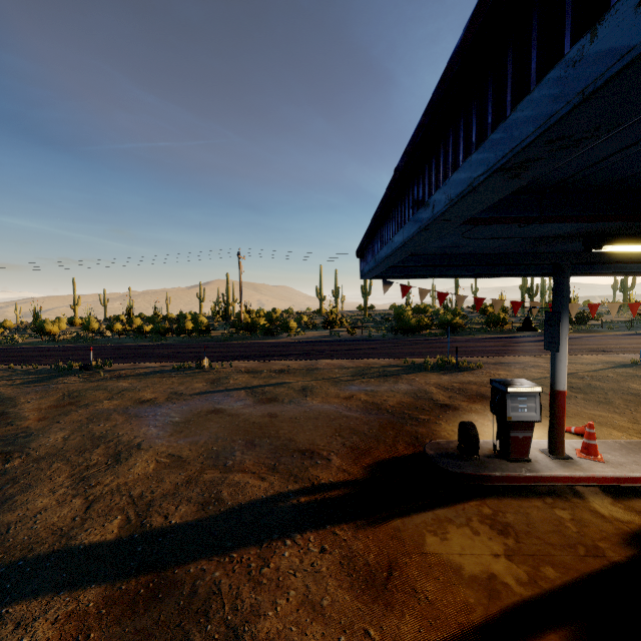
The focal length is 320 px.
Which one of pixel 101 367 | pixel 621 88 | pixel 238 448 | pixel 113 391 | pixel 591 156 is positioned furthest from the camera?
pixel 101 367

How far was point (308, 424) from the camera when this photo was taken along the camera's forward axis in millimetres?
8891

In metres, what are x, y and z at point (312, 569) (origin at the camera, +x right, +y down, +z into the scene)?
(-0.10, 3.18, 4.09)

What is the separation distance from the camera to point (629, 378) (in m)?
12.5

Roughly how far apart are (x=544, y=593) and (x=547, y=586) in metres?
0.13

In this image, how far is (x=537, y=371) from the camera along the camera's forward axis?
1385cm

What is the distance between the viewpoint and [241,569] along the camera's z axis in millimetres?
4074

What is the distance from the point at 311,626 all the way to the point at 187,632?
4.22 ft

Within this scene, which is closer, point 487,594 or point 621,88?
point 621,88

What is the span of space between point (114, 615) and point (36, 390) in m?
13.5

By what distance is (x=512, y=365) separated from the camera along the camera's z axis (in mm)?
15008

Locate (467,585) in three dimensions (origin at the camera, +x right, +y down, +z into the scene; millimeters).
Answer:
(1789, 3230, 3908)

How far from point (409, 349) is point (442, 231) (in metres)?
18.1

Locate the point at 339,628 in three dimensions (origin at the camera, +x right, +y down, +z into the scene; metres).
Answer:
(0.19, 3.24, 3.37)

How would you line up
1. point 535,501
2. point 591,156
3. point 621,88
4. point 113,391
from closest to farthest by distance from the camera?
point 621,88, point 591,156, point 535,501, point 113,391

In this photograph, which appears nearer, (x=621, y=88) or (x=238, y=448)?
(x=621, y=88)

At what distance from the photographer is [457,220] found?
2471mm

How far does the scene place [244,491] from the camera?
227 inches

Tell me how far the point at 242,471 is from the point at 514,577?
15.5ft

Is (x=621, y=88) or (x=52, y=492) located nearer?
(x=621, y=88)

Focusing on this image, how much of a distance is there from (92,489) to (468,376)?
12837mm

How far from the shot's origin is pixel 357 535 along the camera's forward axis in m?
4.71

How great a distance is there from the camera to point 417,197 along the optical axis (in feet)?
9.79
